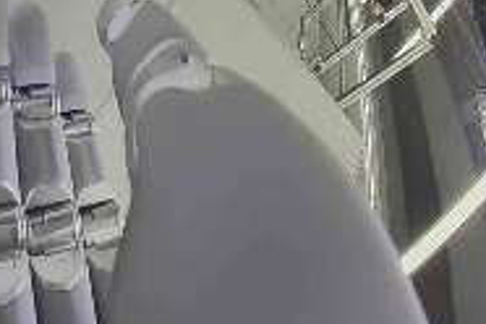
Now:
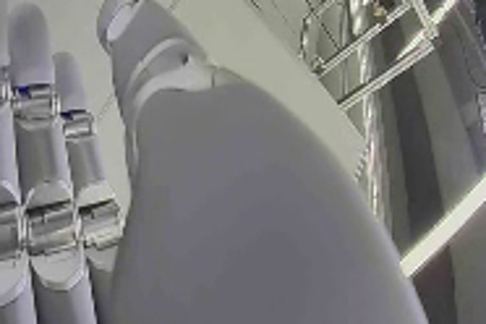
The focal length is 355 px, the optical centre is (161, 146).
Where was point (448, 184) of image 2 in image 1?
[445, 183]
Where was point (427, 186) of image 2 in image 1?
[424, 186]
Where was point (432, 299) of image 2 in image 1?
[430, 298]
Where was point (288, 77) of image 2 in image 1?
[286, 75]
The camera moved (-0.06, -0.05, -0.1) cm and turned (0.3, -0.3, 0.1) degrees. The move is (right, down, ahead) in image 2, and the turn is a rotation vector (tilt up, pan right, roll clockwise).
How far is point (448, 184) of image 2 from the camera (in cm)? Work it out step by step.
Match in image 1: (445, 183)
Lens distortion: too large to triangulate
Depth ≈ 233.1 cm
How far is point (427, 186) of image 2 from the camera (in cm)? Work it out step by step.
Match in image 1: (424, 186)
Lens distortion: too large to triangulate
Depth ≈ 246.6 cm
